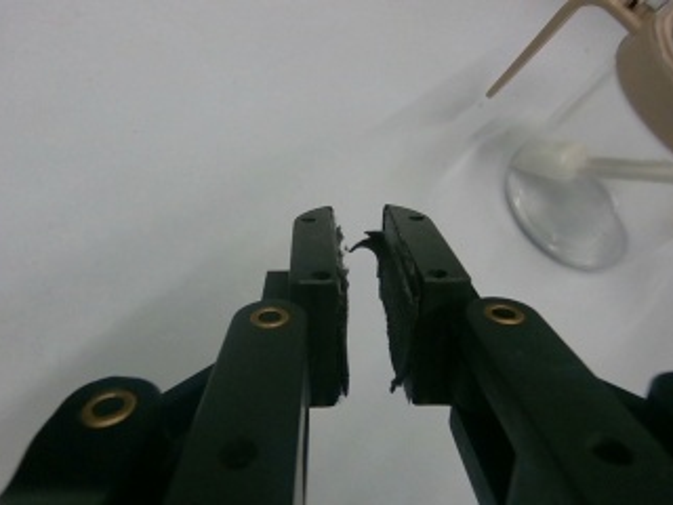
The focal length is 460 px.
**Question:** Compare the depth of the white-tipped stick at pixel <562, 160> and pixel <398, 41>. Which is farther? Answer in a sentence.
**Answer:** The more distant is pixel <398, 41>.

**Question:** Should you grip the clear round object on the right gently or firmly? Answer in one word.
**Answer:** Gently

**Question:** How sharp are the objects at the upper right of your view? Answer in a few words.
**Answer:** Somewhat soft and blurry

**Question:** Now determine: pixel <474, 70> or the spot at pixel <604, 148>, which is farther from the camera? Tell me briefly.
**Answer:** Probably pixel <474, 70>.

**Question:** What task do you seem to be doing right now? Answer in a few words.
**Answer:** Unclear; gripper is empty over a white surface

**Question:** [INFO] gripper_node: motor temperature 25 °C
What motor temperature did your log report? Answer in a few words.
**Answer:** 25 °C

